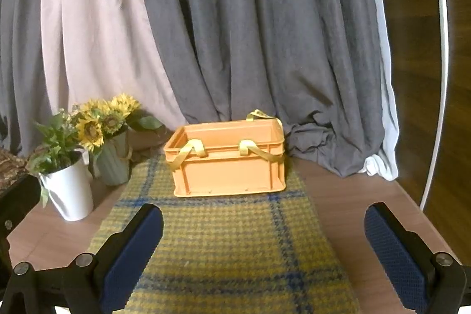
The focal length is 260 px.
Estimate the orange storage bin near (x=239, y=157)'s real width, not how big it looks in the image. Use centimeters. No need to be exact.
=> 28cm
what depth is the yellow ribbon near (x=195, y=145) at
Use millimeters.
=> 582mm
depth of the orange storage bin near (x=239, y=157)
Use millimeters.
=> 598mm
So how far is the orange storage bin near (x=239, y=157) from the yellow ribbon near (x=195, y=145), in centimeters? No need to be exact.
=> 11cm
